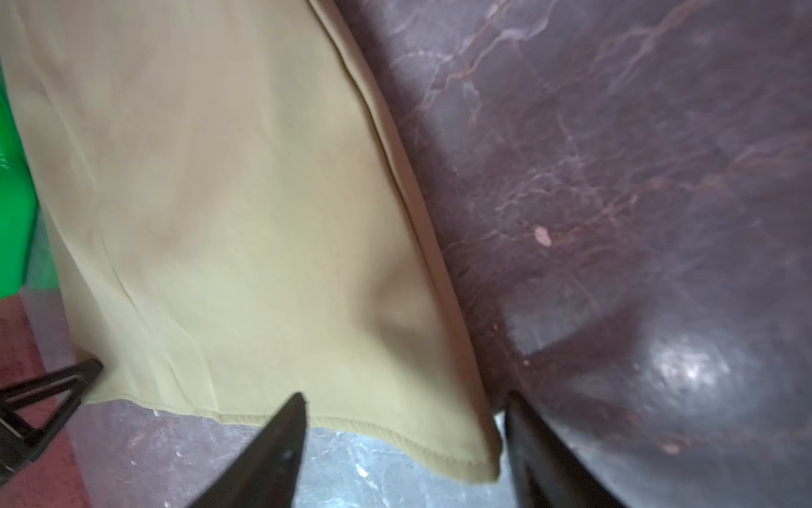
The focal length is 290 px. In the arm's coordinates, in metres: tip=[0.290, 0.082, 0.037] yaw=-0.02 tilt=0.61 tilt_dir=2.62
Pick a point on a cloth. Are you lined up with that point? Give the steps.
Cloth: at (255, 281)
Where the gripper would land if it went straight down: (417, 386)
Error right in the image ≈ -0.082 m
Error up in the image ≈ 0.027 m
Image right, in the arm's axes = (cos(yaw), sin(yaw)) = (cos(-0.02), sin(-0.02)) = (1.000, -0.020)
Image up, in the arm's axes = (-sin(yaw), cos(yaw)) = (0.020, 1.000)
Move = error right × image right + error up × image up = -0.082 × (1.000, -0.020) + 0.027 × (0.020, 1.000) = (-0.081, 0.029) m
Goal = tip + move = (0.290, 0.082) + (-0.081, 0.029) = (0.209, 0.111) m
Length of the move = √((-0.081)² + 0.029²) = 0.086 m
Lined up (within 0.02 m)? 0.086 ≥ 0.02, so no
